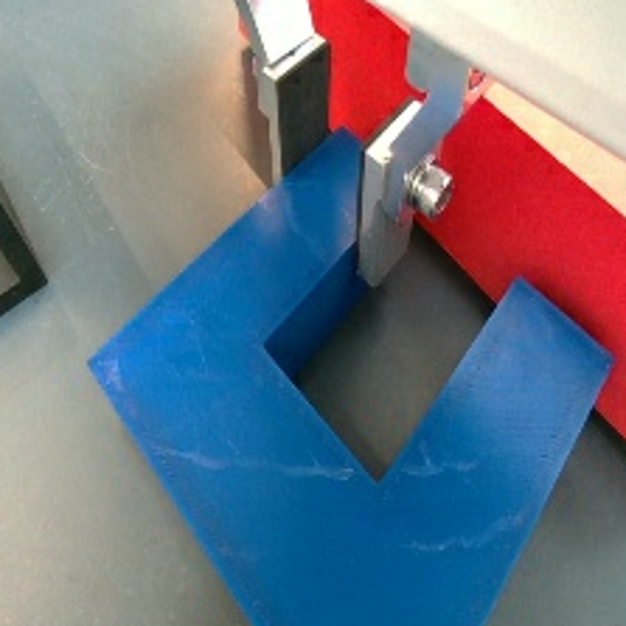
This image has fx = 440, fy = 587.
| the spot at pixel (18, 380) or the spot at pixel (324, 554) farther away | spot at pixel (18, 380) |
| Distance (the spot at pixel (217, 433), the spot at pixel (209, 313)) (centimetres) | 3 |
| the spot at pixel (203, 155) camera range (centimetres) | 19 |
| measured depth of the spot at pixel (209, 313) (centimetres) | 12 |
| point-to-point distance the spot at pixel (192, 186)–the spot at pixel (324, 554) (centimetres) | 13 |
